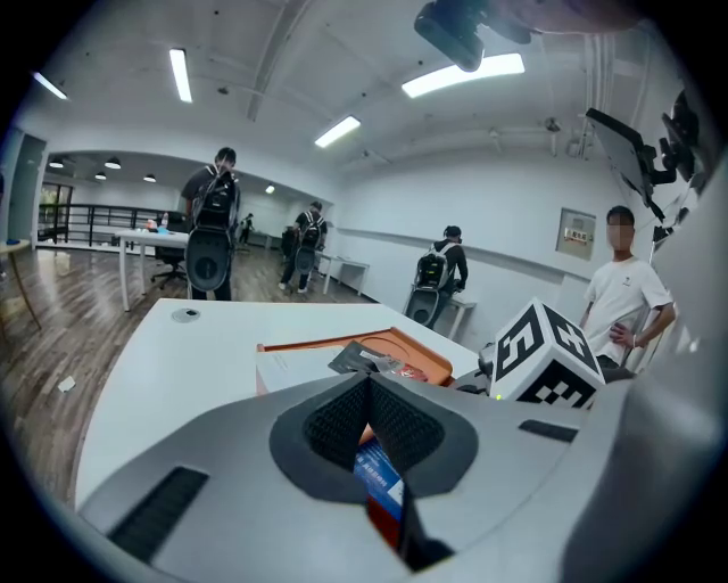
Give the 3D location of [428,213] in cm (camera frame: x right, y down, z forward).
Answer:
(101.4, -126.9, 264.6)

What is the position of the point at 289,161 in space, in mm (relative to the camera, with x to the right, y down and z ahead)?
(-1817, -3001, 3267)

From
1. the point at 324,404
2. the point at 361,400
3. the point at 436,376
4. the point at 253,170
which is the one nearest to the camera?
the point at 324,404

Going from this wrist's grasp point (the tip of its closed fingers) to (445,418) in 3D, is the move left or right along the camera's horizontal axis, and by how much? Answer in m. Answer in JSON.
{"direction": "right", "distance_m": 0.021}

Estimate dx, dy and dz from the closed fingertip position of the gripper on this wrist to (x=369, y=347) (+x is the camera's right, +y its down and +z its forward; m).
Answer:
(-0.005, 0.036, 0.145)

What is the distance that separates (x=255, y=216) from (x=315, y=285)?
3.067m

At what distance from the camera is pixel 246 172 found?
285.6cm

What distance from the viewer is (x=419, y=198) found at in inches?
108.79

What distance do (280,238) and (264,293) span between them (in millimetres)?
3380

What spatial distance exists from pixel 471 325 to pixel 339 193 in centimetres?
440.8

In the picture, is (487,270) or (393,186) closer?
(487,270)

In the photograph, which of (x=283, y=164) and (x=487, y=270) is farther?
(x=283, y=164)

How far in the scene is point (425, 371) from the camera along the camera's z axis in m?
0.225

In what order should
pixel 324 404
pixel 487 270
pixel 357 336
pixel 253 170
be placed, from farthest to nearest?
pixel 253 170, pixel 487 270, pixel 357 336, pixel 324 404

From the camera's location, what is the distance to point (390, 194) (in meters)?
3.219

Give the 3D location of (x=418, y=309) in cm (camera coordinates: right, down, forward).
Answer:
(54.5, 21.2, 180.3)

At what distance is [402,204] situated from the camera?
3032mm

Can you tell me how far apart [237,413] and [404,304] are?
10.082ft

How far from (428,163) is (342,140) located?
1867 mm

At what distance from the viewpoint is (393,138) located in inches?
99.74

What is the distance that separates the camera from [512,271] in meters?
1.805

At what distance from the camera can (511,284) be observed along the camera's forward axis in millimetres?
1818

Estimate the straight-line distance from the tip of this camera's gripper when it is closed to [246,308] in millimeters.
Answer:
427

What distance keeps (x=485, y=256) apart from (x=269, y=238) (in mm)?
5632

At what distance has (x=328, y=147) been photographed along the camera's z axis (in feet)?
10.778

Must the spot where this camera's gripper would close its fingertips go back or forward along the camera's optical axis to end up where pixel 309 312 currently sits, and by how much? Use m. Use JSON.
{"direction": "forward", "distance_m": 0.375}

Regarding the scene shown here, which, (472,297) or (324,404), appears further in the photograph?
(472,297)
